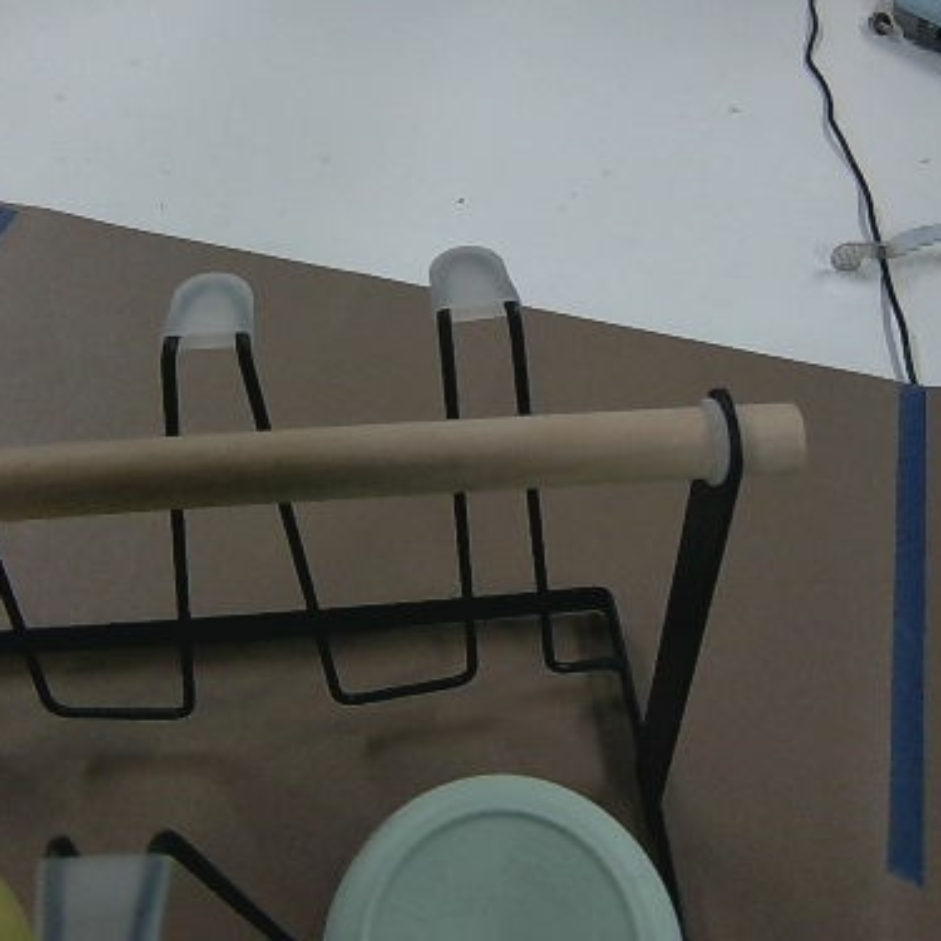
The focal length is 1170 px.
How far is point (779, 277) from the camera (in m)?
0.659
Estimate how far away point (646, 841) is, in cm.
34.3
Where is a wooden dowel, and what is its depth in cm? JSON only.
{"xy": [222, 462], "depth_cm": 21.7}
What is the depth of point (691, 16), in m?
0.845
